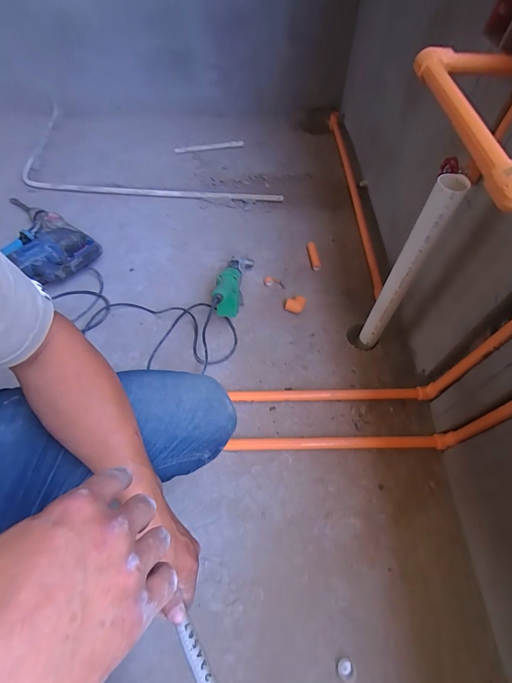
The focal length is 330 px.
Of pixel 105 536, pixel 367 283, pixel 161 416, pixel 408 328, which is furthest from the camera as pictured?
pixel 367 283

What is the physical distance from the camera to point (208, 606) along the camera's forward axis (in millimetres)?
606

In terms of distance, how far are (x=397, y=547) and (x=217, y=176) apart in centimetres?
137.2

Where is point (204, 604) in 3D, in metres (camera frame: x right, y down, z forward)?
(-0.094, 0.485, 0.607)

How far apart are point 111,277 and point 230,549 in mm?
841

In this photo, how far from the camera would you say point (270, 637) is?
0.58 meters

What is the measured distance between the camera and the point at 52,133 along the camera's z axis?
1.50m

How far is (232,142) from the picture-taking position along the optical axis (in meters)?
1.46

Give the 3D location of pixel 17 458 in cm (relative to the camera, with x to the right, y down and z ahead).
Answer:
(-29.5, 14.5, 40.6)

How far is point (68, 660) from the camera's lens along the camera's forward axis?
149 millimetres

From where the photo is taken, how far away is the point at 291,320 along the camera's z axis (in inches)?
37.53

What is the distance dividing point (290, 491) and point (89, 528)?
1.953 feet

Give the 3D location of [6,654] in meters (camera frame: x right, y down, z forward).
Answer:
(-0.103, 0.129, 0.136)

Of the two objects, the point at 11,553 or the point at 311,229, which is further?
the point at 311,229

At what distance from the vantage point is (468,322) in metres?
0.67

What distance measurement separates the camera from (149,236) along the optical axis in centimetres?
114.0

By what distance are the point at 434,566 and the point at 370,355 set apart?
0.47 metres

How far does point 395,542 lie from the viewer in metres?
0.64

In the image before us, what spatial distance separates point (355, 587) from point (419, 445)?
319 millimetres

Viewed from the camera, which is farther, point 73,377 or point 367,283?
point 367,283

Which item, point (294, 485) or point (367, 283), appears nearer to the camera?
point (294, 485)

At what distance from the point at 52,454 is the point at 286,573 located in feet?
1.61

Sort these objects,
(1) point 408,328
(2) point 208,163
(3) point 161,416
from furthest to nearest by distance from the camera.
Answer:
(2) point 208,163, (1) point 408,328, (3) point 161,416
